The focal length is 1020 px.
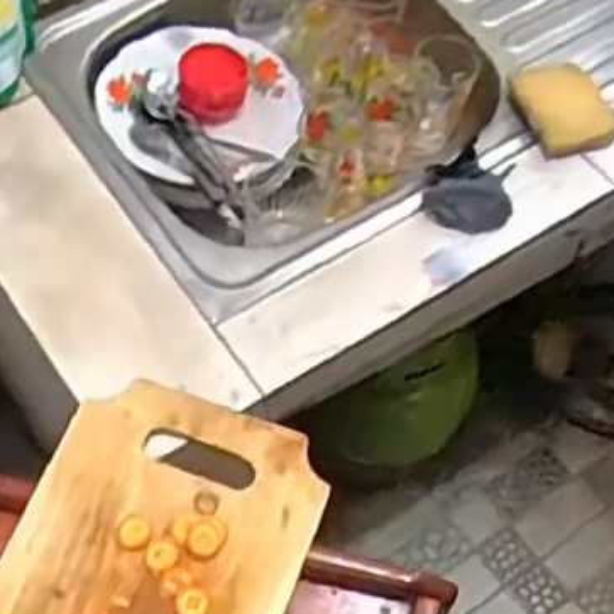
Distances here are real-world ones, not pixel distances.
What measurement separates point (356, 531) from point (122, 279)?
0.732m

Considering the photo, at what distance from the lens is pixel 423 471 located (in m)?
1.545

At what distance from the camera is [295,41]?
113.1cm

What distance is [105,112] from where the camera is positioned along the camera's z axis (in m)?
1.034

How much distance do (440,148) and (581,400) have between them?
1.996ft

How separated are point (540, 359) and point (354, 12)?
633 millimetres

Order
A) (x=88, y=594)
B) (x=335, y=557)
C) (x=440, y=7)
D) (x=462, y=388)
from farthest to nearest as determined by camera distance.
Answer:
(x=462, y=388), (x=440, y=7), (x=335, y=557), (x=88, y=594)

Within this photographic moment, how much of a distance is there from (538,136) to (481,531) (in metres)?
0.701

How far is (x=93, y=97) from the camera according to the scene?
40.62 inches

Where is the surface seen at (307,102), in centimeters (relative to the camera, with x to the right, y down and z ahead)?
(-0.1, -21.6, 111.2)

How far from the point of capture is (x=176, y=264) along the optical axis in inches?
35.63

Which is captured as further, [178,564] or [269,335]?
[269,335]

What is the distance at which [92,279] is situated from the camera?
88.9 centimetres

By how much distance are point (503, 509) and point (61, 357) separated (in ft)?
2.898

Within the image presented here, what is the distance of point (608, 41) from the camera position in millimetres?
1119

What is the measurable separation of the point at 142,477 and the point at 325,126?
529mm

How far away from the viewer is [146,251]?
2.966ft

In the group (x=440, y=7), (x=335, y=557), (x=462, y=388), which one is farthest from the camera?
(x=462, y=388)

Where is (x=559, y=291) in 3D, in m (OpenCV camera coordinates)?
(0.340, -0.019, 1.404)

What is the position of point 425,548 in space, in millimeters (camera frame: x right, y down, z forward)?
(175, 358, 1492)

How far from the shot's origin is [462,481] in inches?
60.60

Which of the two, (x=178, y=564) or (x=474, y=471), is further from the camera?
(x=474, y=471)

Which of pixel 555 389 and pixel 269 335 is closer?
pixel 269 335
